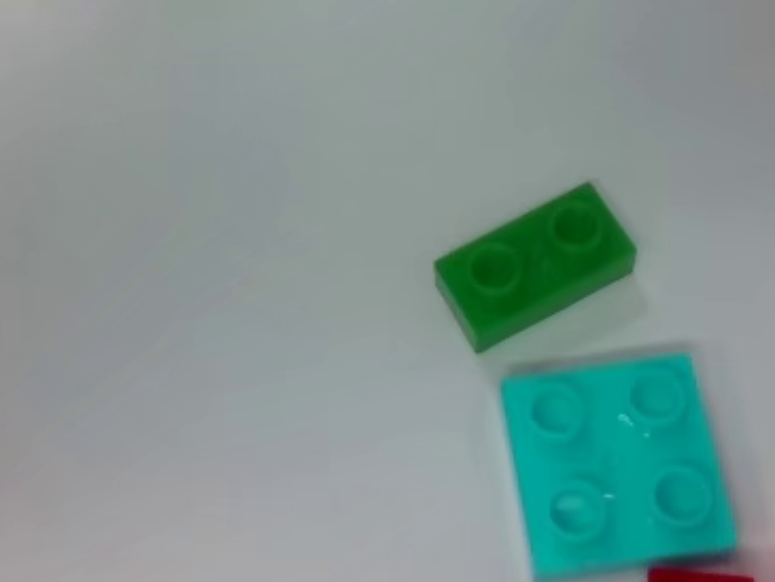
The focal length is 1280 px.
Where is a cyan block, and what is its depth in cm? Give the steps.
Location: (610, 438)
Opposite edges: (603, 365), (635, 566)
Size in the image = √((635 − 603)² + (566 − 365)²) = 204 px
Real size ≈ 3.1 cm
Depth = focal length × real size / size in the image = 1280 × 3.1 / 204 = 19.5 cm
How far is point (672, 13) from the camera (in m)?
0.246
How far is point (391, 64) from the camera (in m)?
0.248
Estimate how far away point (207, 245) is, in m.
0.235
